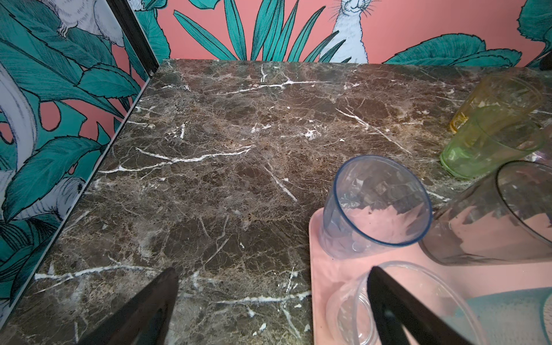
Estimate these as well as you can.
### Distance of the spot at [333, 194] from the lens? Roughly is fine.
Approximately 7 inches.

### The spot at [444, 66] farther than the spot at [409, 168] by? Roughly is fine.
Close to 6 inches.

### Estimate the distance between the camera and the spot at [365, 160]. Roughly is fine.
8 inches, roughly.

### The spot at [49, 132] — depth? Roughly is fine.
Somewhere near 13 inches.

